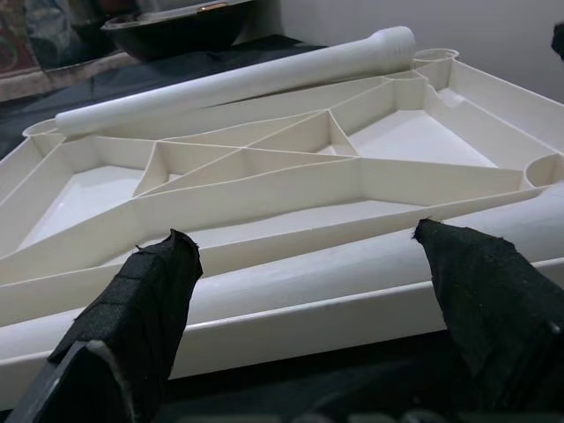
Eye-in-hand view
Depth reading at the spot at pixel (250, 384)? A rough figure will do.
roughly 0.17 metres
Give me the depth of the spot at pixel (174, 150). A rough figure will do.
roughly 0.33 metres
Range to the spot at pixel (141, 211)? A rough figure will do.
roughly 0.26 metres
